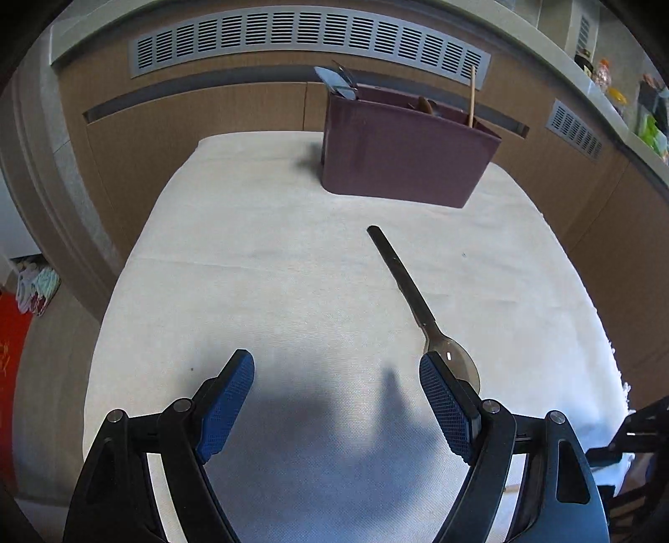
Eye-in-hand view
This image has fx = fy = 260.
Q1. From this vantage point, how far off is the surface at [252, 123]?
[A] 34.1 cm
[B] 16.3 cm
[C] 3.7 cm
[D] 7.8 cm
A1. A

Q2. Range to the surface at [444, 420]?
[A] 16.4 cm
[B] 8.0 cm
A2. B

Q3. Depth reading at the surface at [532, 226]?
[A] 28.2 cm
[B] 15.1 cm
[C] 52.6 cm
A3. A

Q4. The surface at [547, 205] vs the surface at [524, 248]: how much deeper into the scene is the first?
[A] 25.0 cm
[B] 14.4 cm
A4. A

Q5. How far is the surface at [444, 420] located from the surface at [289, 407]?
[A] 14.6 cm
[B] 2.9 cm
[C] 8.5 cm
[D] 4.9 cm
A5. C

Q6. Let me know the depth of the surface at [124, 199].
[A] 18.7 cm
[B] 39.3 cm
[C] 8.9 cm
[D] 4.2 cm
A6. B

